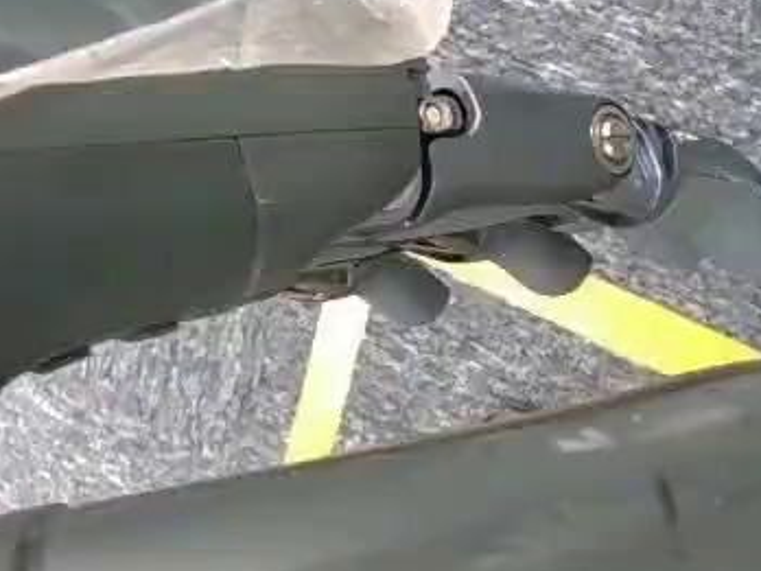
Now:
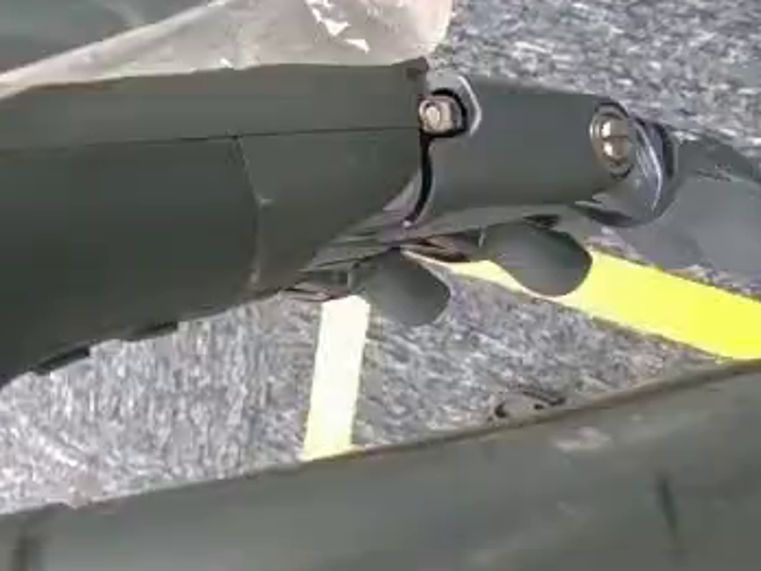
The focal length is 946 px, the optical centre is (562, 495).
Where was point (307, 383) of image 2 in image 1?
[300, 371]
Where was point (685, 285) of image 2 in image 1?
[681, 322]
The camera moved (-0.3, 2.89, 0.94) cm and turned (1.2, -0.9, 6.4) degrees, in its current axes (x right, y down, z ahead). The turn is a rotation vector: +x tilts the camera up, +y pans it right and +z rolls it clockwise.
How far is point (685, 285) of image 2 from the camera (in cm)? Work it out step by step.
Same point in image 1: (681, 322)
Lens distortion: small
Without the rotation = (681, 322) rotated by (-1.2, 0.9, -6.4) degrees = (677, 329)
Disparity in y = 329 - 285 = 44 px
Pixels from centre = 329 - 495 = -166 px
Depth = (focal length · move down - pixels from centre · move ahead) / disparity = (946 · 2.89 - (-166) · 0.94) / 44 = (2733.94 - (-156.04)) / 44 = 2889.98 / 44 = 65.7 cm
